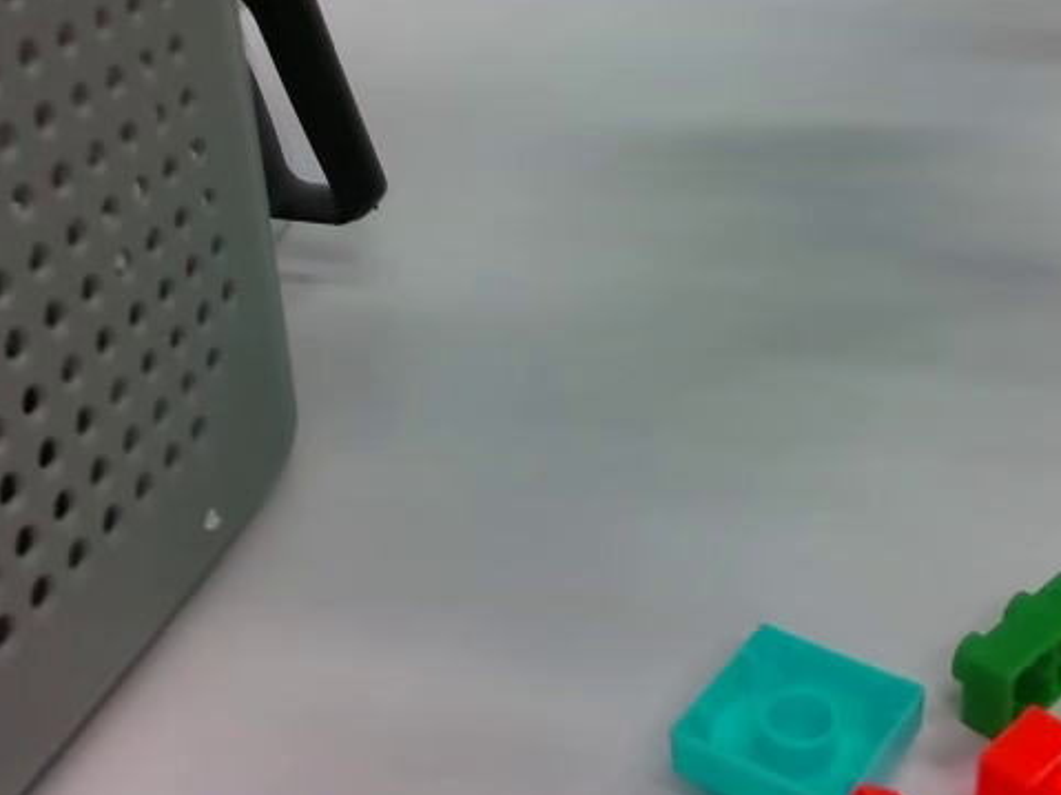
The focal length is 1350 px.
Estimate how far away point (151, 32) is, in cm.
24.2
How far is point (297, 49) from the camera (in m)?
0.380
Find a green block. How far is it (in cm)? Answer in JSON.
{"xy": [1044, 645], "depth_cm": 23.4}
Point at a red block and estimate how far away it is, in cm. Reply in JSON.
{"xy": [1033, 793], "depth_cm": 20.3}
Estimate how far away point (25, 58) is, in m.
0.210
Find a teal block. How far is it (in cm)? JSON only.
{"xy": [798, 723], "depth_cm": 22.7}
